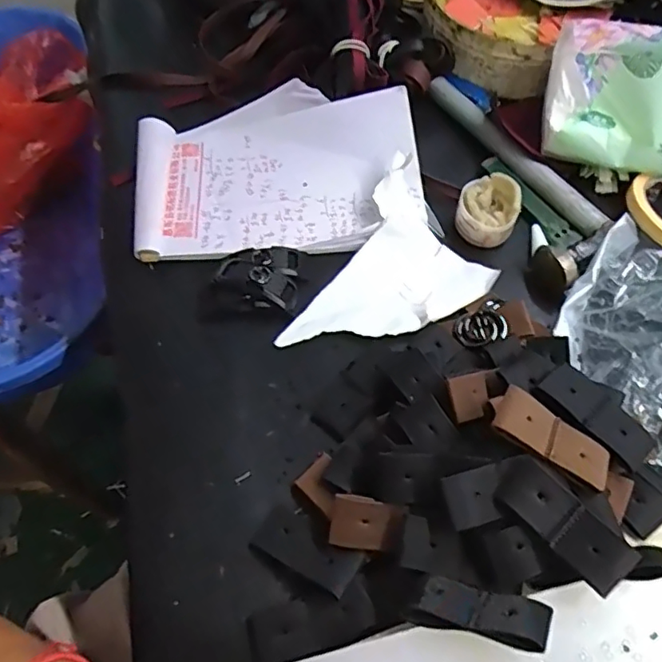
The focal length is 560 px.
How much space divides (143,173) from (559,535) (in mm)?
380

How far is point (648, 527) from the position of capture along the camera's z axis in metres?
0.289

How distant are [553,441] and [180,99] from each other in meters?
0.440

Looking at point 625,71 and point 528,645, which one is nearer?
point 528,645

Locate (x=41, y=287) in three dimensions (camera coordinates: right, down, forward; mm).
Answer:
(-375, -58, 755)

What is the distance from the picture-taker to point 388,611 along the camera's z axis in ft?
0.915

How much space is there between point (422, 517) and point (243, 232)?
0.802ft

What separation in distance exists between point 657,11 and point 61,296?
2.328ft

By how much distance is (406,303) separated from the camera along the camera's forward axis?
386 millimetres

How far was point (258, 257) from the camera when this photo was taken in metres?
0.401

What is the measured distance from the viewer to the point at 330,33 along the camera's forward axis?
46.6 centimetres

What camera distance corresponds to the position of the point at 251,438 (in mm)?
352

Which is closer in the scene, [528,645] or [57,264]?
[528,645]

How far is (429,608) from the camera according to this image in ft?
0.844

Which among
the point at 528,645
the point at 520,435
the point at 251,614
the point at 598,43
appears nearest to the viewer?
the point at 528,645

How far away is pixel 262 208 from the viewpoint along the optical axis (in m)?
0.436

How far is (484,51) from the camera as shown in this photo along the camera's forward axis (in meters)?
0.468

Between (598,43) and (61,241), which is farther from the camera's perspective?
(61,241)

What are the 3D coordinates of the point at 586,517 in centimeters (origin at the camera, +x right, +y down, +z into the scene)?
(11.9, 8.6, 25.9)

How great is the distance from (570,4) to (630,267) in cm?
26.1

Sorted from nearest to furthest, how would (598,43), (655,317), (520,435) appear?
(520,435), (655,317), (598,43)

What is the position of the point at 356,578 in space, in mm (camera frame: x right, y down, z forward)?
(14, 128, 298)

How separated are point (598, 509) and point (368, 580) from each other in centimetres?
12.0
